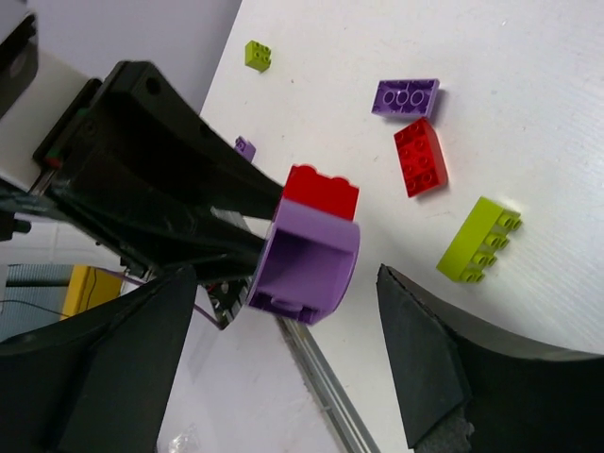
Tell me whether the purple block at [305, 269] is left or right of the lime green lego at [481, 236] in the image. left
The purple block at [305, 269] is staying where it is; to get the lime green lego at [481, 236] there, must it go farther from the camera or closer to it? closer
